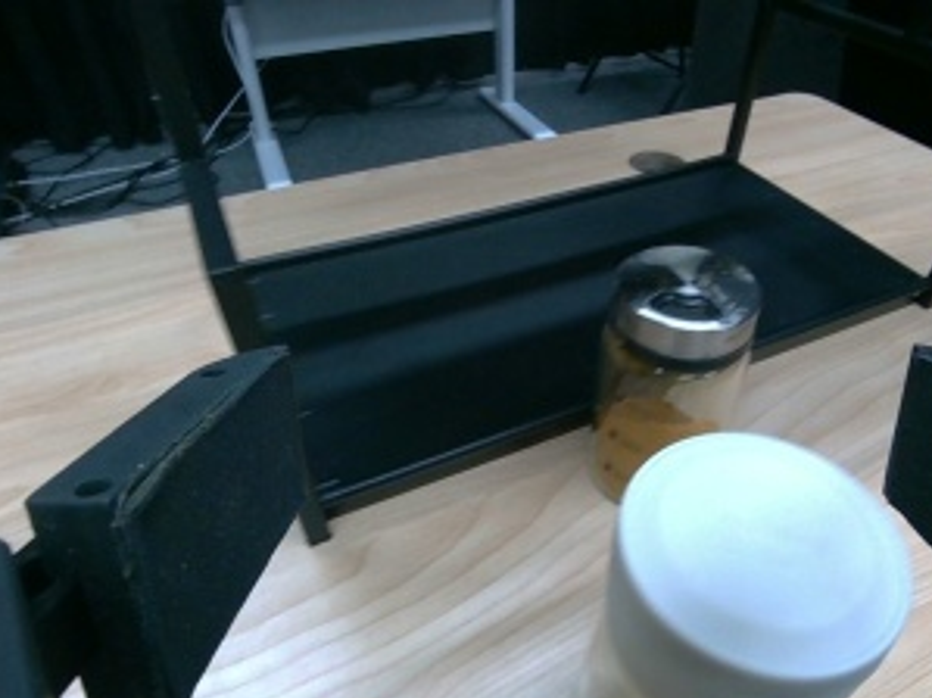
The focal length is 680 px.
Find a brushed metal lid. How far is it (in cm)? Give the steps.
Position in the image: (687, 303)
Endpoints: (615, 303), (759, 303)
Apparent span = 759 - 615 = 144 px
True span ≈ 4.8 cm
Distance from the camera = focal length × true span / apparent span = 680 × 4.8 / 144 = 22.7 cm
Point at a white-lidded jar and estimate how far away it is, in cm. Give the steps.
Position in the image: (759, 584)
Endpoints: (613, 576), (889, 645)
Apparent span = √((889 - 613)² + (645 - 576)²) = 284 px
True span ≈ 4.5 cm
Distance from the camera = focal length × true span / apparent span = 680 × 4.5 / 284 = 10.8 cm
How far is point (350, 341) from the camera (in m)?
0.357
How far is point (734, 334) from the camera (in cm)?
22.1
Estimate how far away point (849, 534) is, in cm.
11.8
